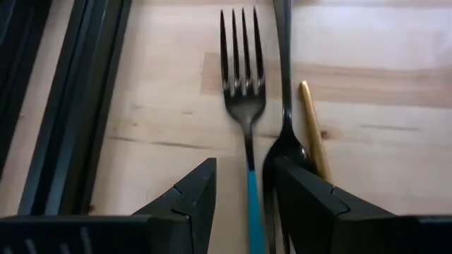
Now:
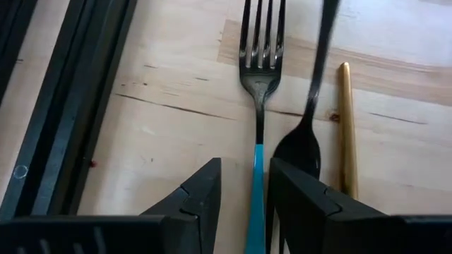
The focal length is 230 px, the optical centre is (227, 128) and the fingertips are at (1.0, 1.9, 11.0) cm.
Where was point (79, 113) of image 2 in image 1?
[75, 151]
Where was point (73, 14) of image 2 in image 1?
[63, 64]
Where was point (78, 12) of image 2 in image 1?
[67, 60]
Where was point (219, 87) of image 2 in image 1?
[207, 118]
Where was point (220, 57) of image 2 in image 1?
[203, 90]
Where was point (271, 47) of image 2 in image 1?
[253, 74]
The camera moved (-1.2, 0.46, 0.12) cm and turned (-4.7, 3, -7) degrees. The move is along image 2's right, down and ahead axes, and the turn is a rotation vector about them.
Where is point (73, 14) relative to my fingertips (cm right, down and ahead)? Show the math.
Match in image 1: (63, 64)
Lens distortion: small
Corrected for the turn = (63, 64) rotated by (4.7, -3, 7) degrees = (50, 18)
Shift in x = 50 - 73 = -23 px
Pixels from centre = 50 - 227 = -177 px
Depth = (focal length * move right - pixels from centre * move ahead) / shift = (230 * (-1.2) - (-177) * 0.12) / (-23) = (-276 - (-21.24)) / (-23) = -254.76 / (-23) = 11.1 cm
Right of the camera ≈ -7.6 cm
Down from the camera ≈ -5.6 cm
Offset = (right, down, depth) - fingertips = (-7.6, -5.6, 11.1) - (1.0, 1.9, 11.0) = (-8.6, -7.5, 0.1) cm
Between the fingers? no
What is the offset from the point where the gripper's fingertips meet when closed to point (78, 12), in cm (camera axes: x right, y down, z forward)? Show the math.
Match in image 1: (67, 60)
Lens distortion: small
Corrected for the turn = (67, 60) rotated by (4.7, -3, 7) degrees = (54, 14)
Shift in x = 54 - 78 = -24 px
Pixels from centre = 54 - 227 = -173 px
Depth = (focal length * move right - pixels from centre * move ahead) / shift = (230 * (-1.2) - (-173) * 0.12) / (-24) = (-276 - (-20.76)) / (-24) = -255.24 / (-24) = 10.6 cm
Right of the camera ≈ -7.0 cm
Down from the camera ≈ -5.5 cm
Offset = (right, down, depth) - fingertips = (-7.0, -5.5, 10.6) - (1.0, 1.9, 11.0) = (-8.0, -7.4, -0.4) cm
Between the fingers? no
